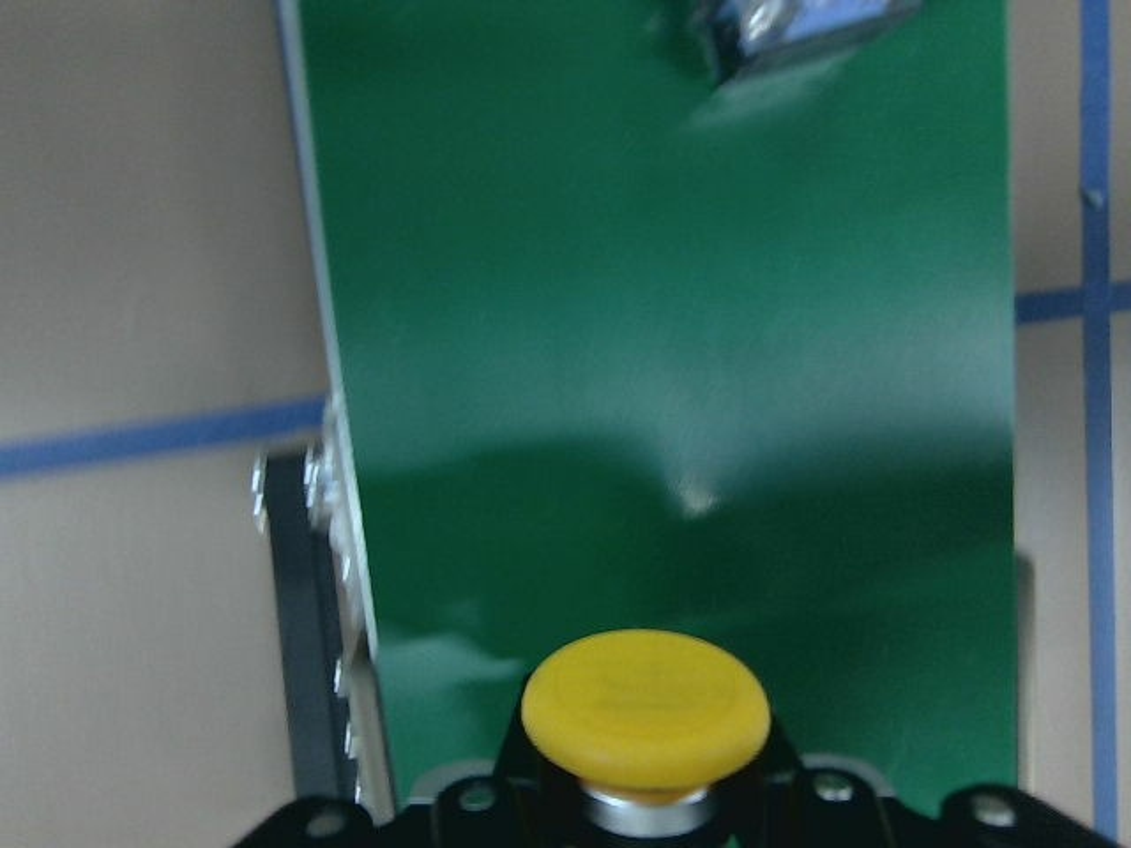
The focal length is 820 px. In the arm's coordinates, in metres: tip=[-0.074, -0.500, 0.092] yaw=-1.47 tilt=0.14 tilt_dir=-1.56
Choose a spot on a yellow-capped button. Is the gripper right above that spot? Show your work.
Yellow-capped button: pixel (645, 709)
Where the gripper would land: (633, 720)
Offset right in the picture ≈ -0.002 m
Offset up in the picture ≈ 0.012 m
Picture right, in the arm's axes = (cos(yaw), sin(yaw)) = (cos(-1.47), sin(-1.47)) = (0.101, -0.995)
Picture up, in the arm's axes = (-sin(yaw), cos(yaw)) = (0.995, 0.101)
Move = offset right · picture right + offset up · picture up = -0.002 · (0.101, -0.995) + 0.012 · (0.995, 0.101) = (0.012, 0.003) m
New position = tip + move = (-0.074, -0.500) + (0.012, 0.003) = (-0.062, -0.497) m
Length of the move = √(0.012² + 0.003²) = 0.012 m
Lined up (within 0.02 m)? 0.012 < 0.02, so yes
